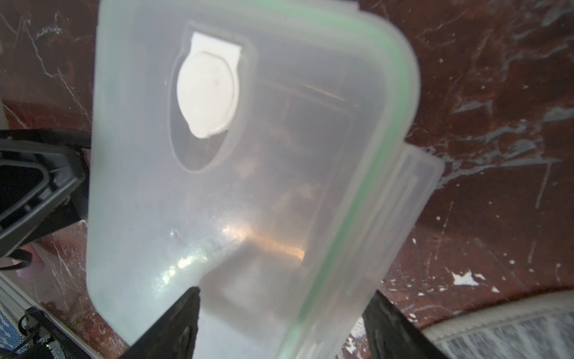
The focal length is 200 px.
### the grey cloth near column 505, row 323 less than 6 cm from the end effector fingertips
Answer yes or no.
No.

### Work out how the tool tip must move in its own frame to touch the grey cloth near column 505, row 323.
Right by 12.5 cm, then down by 2.8 cm, then forward by 0.6 cm.

